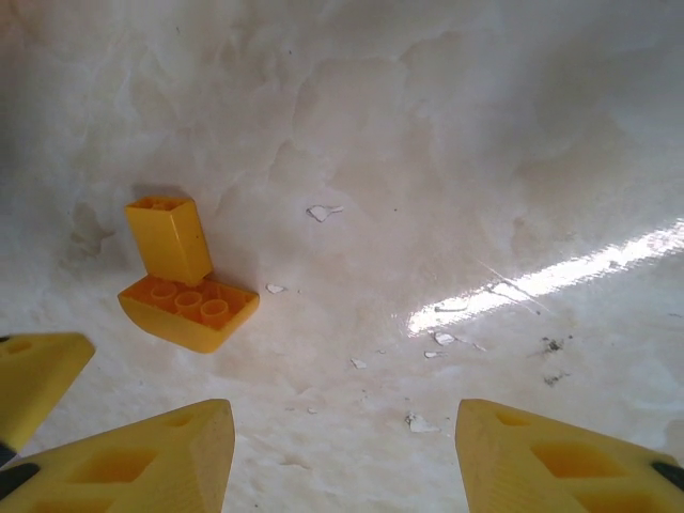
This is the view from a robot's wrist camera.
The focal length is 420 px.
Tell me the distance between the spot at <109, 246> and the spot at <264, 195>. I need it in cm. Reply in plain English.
Somewhere around 12.4 centimetres.
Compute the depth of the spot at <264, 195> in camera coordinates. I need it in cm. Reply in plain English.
I'd estimate 17.8 centimetres.
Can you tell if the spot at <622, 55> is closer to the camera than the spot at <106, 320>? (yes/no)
yes
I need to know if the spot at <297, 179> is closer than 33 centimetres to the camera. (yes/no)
yes
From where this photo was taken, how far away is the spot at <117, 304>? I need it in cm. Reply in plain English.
Maybe 27.3 centimetres.
